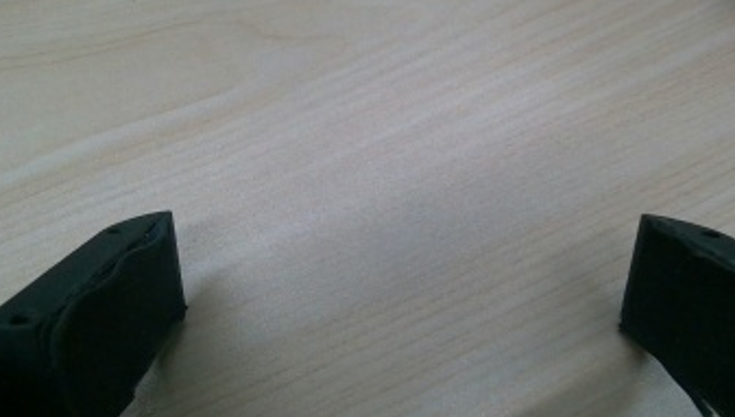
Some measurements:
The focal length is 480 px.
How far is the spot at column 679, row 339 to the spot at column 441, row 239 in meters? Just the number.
0.048

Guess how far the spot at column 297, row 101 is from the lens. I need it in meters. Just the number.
0.123

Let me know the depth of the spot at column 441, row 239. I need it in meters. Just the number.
0.106

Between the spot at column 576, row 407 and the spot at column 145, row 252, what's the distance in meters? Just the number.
0.084

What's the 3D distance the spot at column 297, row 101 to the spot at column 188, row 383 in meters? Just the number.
0.072

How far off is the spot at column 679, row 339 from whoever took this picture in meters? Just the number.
0.072

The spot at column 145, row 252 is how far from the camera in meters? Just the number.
0.075

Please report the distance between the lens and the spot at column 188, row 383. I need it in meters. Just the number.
0.093

